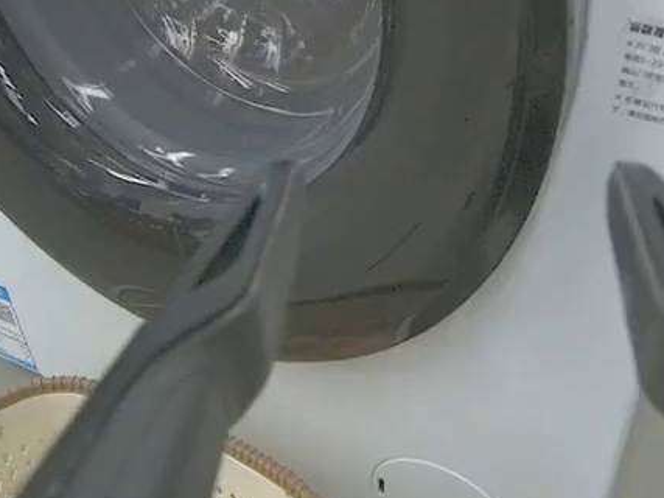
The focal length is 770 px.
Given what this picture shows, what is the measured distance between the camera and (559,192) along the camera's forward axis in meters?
0.372

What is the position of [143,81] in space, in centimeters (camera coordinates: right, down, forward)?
(-13.0, -11.8, 54.2)

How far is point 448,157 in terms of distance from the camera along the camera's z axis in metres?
0.352

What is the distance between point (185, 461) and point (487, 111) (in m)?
0.270

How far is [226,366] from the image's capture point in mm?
88

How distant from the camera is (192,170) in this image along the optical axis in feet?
1.725

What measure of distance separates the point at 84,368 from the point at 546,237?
48.3cm

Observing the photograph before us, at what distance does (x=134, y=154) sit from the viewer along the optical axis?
1.765ft

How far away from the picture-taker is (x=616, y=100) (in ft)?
1.073

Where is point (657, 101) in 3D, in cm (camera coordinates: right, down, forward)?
(14.3, -6.4, 31.8)

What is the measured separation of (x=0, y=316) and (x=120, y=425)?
738 mm

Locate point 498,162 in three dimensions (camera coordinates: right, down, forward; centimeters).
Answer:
(7.3, -3.8, 33.0)

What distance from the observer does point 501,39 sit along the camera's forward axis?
0.988 ft

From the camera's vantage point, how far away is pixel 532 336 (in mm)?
440

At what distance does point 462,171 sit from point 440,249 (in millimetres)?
46

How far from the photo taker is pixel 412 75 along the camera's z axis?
0.346 m

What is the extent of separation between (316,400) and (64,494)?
0.520 m

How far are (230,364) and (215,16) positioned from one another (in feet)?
1.395
